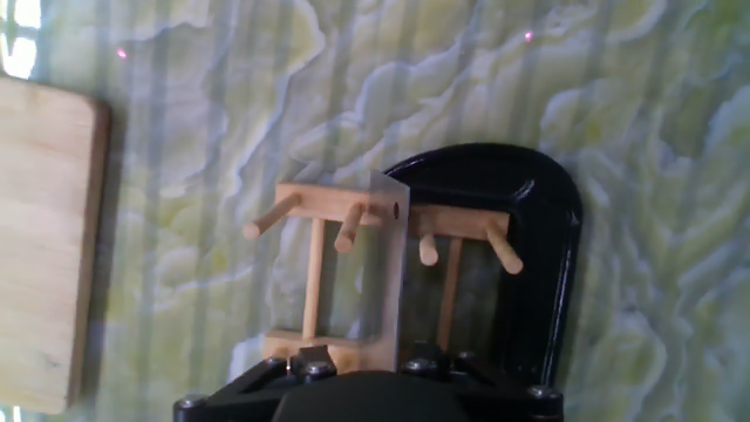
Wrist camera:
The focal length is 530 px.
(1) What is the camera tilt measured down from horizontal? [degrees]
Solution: 77
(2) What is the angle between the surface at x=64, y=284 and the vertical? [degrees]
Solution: 89
